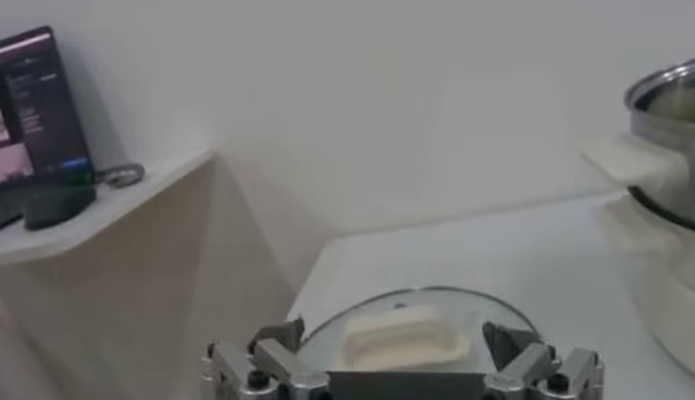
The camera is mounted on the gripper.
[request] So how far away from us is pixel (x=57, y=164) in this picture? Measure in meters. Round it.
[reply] 0.82 meters, roughly.
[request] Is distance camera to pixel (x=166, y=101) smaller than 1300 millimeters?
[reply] yes
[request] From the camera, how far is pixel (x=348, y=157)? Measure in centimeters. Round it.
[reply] Looks like 76 centimeters.
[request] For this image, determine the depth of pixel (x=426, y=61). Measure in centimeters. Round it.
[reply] 68 centimeters.
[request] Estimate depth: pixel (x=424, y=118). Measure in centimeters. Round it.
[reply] About 71 centimeters from the camera.
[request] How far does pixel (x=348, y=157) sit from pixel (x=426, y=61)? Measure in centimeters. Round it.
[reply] Roughly 20 centimeters.
